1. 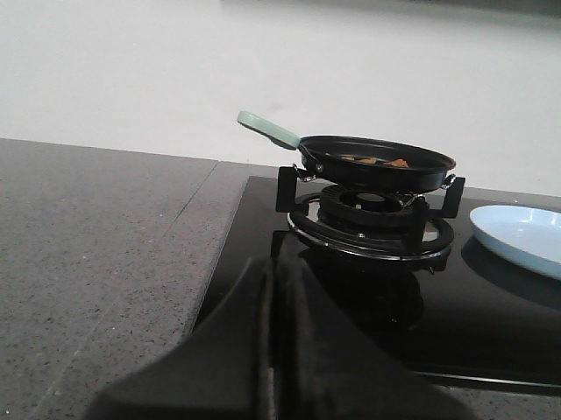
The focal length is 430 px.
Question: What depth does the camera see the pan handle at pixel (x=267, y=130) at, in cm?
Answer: Roughly 38.2 cm

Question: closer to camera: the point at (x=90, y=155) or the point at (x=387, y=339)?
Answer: The point at (x=387, y=339)

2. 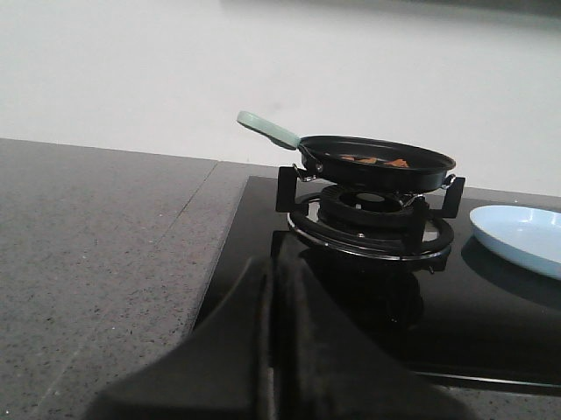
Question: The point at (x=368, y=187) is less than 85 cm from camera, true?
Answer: Yes

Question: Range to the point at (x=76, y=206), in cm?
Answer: Roughly 47.6 cm

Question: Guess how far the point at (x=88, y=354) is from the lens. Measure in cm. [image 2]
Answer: Roughly 25.0 cm

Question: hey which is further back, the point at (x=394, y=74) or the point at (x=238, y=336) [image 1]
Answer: The point at (x=394, y=74)

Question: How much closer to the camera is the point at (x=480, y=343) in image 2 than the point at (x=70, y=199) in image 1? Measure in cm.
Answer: 20.1 cm

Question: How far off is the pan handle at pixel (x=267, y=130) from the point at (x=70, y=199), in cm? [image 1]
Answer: Roughly 26.1 cm

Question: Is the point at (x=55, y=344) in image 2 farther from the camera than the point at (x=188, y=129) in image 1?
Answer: No

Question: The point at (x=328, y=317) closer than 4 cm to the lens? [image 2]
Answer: No

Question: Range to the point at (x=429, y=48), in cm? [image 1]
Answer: Roughly 68.8 cm

